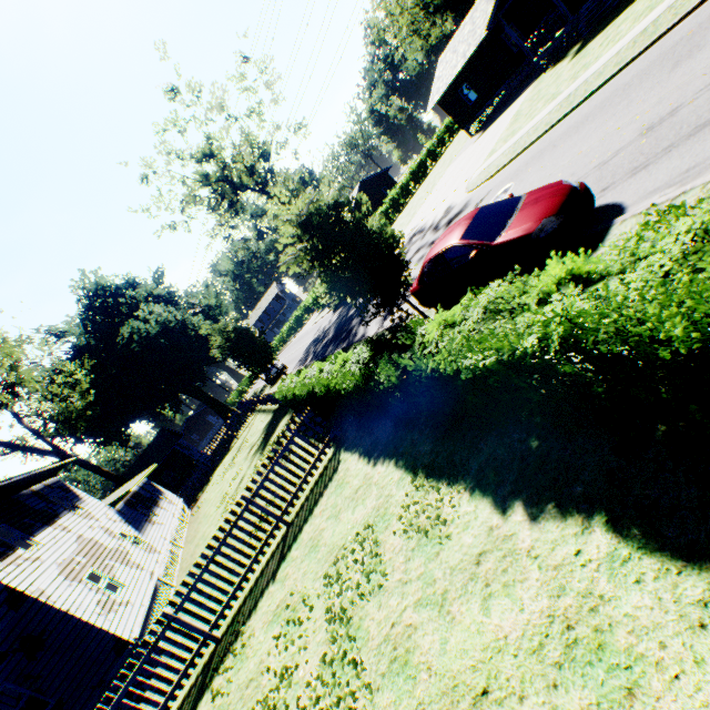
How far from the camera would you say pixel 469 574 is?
4355 millimetres

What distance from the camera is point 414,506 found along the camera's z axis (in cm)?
604

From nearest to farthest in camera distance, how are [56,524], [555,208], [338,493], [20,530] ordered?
1. [555,208]
2. [338,493]
3. [20,530]
4. [56,524]

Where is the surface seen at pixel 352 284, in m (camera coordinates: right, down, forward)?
(-0.07, -1.85, 9.31)

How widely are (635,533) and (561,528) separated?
70 cm

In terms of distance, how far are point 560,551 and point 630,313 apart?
8.42ft

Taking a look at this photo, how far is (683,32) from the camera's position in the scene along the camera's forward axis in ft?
30.3

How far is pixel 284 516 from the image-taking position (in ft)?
35.4

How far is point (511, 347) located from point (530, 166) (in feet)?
39.6

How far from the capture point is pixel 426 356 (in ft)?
17.8

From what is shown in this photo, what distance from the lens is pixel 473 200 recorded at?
16.6m

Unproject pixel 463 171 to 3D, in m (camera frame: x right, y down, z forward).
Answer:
(7.48, -12.70, 24.56)

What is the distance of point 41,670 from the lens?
35.2 feet

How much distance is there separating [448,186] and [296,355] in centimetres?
2193

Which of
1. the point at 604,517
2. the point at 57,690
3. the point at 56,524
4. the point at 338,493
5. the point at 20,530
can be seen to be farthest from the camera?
the point at 56,524

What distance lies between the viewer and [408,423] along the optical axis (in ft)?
24.6

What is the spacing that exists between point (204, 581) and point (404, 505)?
6.53m

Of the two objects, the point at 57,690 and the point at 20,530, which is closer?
the point at 57,690

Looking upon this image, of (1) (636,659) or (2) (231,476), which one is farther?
(2) (231,476)

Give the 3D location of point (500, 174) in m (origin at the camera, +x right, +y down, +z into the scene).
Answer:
(6.37, -7.88, 15.51)

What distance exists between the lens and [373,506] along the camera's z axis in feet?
23.3

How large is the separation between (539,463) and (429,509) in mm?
1959

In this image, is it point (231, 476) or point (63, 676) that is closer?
point (63, 676)
